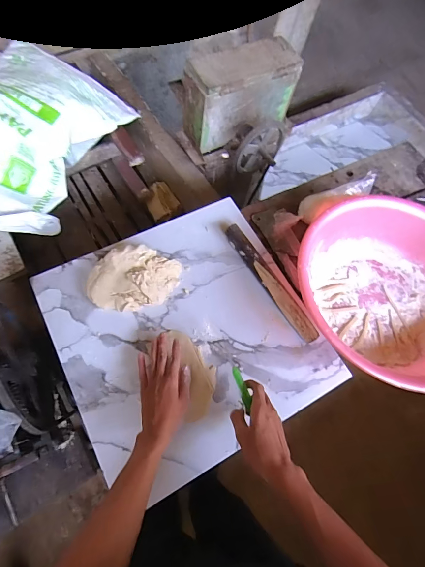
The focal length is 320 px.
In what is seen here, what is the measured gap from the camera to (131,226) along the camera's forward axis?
3.987ft

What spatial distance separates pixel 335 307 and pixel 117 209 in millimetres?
881

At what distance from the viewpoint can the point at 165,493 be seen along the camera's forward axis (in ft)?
1.800

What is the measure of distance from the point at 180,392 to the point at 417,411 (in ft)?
5.304

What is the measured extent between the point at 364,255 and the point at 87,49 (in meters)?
1.430

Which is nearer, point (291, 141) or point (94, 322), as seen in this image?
point (94, 322)

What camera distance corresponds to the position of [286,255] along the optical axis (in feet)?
2.522

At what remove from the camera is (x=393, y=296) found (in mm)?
771

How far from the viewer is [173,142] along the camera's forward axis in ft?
3.854

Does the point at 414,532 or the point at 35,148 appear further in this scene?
the point at 414,532

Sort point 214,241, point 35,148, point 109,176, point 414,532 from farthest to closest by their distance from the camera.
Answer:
1. point 414,532
2. point 109,176
3. point 35,148
4. point 214,241

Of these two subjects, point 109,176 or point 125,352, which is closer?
point 125,352

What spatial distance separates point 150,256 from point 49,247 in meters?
0.602

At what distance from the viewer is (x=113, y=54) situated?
1.378 metres

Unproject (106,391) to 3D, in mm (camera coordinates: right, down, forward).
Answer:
(-198, 202, 606)

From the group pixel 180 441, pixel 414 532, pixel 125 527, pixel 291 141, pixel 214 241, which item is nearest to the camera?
pixel 125 527

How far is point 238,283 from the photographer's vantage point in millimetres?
724

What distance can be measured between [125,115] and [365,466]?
6.386 feet

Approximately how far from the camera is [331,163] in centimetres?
212.6

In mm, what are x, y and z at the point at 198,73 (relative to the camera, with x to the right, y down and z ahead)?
(-39, -591, 910)

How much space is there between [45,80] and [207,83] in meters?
0.484

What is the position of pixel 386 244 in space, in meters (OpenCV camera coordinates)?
(0.428, -0.095, 0.797)

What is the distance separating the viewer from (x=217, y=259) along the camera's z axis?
74.4 cm
